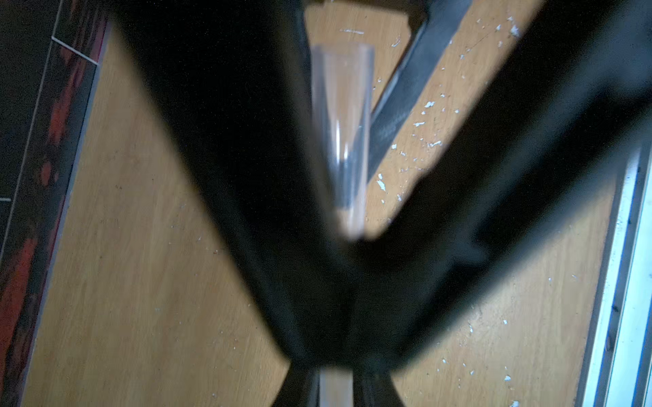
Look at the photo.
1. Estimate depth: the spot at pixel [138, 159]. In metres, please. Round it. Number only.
0.34
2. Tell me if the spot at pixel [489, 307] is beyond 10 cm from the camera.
yes
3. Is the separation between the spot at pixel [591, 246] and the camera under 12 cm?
no
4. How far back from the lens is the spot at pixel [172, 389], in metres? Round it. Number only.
0.30
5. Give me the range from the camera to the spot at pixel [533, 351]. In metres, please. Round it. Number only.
0.24
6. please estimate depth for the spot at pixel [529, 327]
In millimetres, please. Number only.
245
